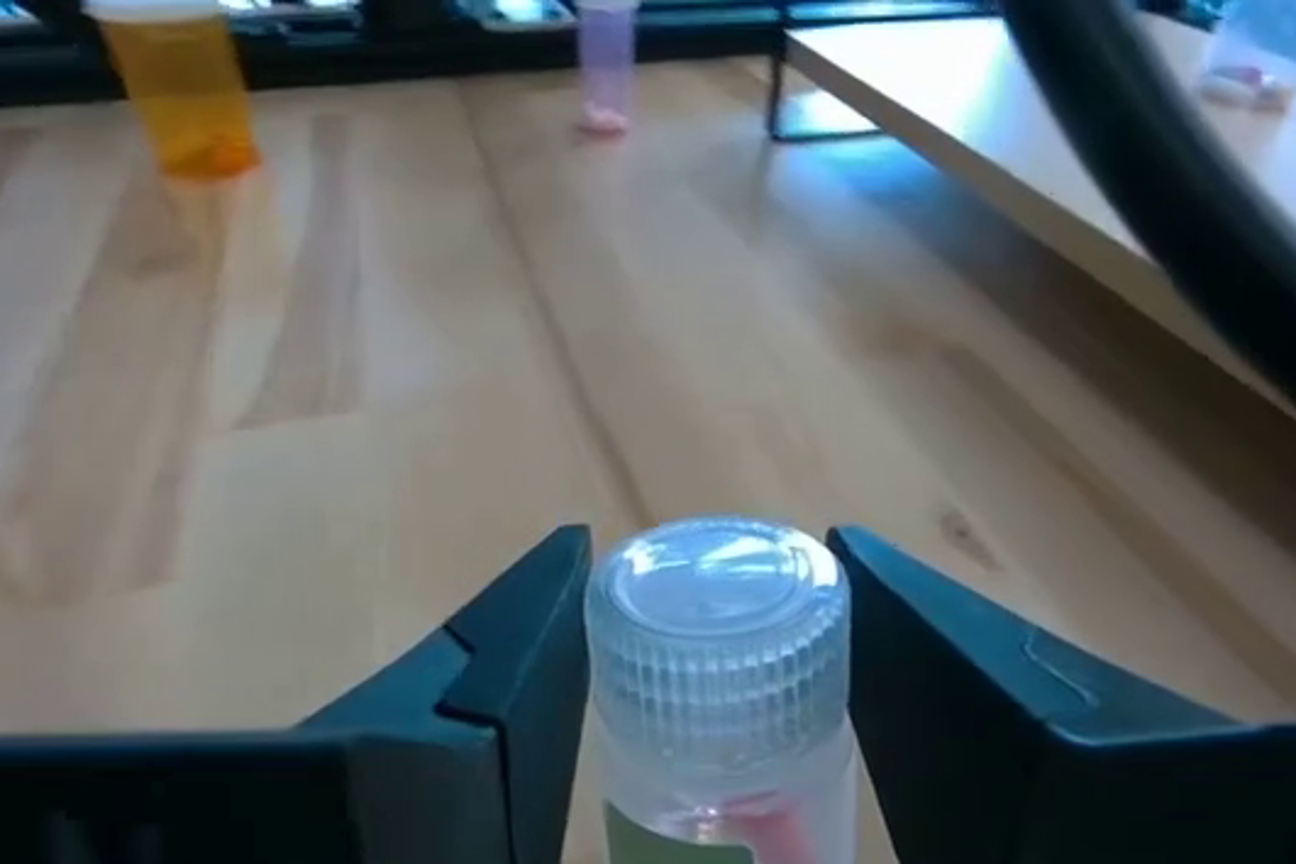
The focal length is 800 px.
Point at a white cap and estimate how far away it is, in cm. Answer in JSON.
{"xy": [716, 611], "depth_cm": 8.6}
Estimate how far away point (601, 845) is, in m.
0.131
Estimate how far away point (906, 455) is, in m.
0.206
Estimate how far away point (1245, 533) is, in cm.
18.7
